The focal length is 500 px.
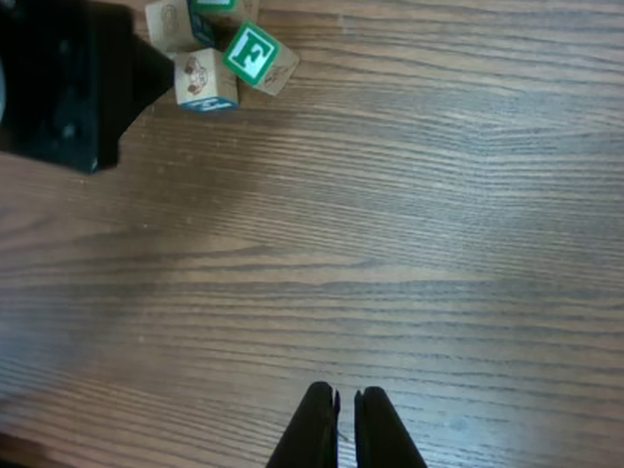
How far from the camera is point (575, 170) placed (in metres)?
0.271

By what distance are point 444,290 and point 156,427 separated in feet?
0.775

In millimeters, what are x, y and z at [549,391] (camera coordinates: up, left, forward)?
(-93, -140, 282)

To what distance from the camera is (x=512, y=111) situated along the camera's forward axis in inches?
11.06

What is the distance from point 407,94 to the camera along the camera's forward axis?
30.2cm

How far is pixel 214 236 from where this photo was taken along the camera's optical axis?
0.354 metres

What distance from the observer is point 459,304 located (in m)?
0.298

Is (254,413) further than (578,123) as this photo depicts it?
Yes

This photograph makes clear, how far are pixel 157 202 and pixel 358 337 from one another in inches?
6.77

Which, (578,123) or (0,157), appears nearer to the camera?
(578,123)

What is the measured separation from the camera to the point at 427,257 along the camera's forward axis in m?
0.303

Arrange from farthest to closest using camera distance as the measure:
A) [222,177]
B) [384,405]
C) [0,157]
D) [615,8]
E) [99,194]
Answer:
[0,157] > [99,194] > [222,177] > [615,8] > [384,405]

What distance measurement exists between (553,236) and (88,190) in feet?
1.072

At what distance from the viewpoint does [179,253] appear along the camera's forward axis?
1.195 ft

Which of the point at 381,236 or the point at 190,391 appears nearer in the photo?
the point at 381,236

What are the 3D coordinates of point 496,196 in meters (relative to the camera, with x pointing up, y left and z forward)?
(0.022, -0.110, 0.286)

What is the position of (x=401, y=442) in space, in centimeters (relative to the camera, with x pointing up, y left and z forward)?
(-2.9, -1.3, 6.9)

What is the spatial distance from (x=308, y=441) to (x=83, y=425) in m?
0.393

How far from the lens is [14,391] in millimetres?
425

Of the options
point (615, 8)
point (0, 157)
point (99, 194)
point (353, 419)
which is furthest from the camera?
point (0, 157)

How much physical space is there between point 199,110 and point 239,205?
0.231 ft

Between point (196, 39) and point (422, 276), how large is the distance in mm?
205

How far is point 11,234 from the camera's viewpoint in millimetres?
417
